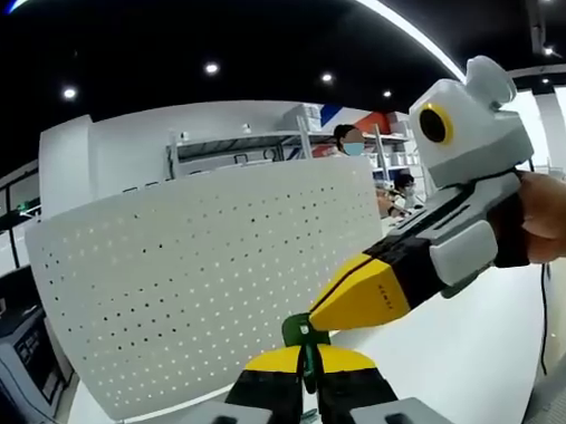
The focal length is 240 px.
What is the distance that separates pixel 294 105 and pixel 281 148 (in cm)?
91.5

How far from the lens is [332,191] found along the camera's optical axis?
1.552ft

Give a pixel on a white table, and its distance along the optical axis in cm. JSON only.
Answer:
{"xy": [467, 364], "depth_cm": 22.7}

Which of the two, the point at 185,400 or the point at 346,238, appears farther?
the point at 346,238

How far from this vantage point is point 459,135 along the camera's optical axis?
101mm

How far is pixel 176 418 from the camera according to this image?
0.832 ft

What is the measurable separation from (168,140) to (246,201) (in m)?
2.69

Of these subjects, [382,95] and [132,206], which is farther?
[382,95]

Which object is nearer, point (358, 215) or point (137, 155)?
point (358, 215)

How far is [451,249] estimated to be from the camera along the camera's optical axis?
3.10 inches

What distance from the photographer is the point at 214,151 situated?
103.32 inches

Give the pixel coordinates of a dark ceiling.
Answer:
[165,29]

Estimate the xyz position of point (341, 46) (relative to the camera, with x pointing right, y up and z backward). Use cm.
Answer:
(71.9, 230.7, -259.4)

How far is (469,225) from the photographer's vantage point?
78 mm

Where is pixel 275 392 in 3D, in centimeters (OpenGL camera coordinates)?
(-0.4, -5.7, -5.9)

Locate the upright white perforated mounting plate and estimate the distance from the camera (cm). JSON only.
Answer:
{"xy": [199, 275], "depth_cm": 33.6}

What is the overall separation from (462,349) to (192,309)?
18.11 inches

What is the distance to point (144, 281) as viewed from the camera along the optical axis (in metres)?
0.29

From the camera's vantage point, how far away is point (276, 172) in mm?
412

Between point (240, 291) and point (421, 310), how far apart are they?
399mm
